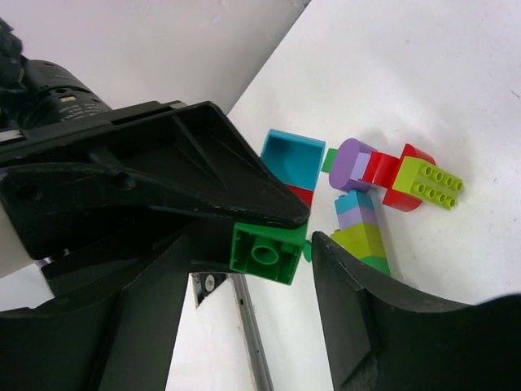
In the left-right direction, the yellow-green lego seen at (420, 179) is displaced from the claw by fourteen centimetres right.
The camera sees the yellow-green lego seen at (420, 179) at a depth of twenty-eight centimetres.
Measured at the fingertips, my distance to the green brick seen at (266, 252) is one centimetre.
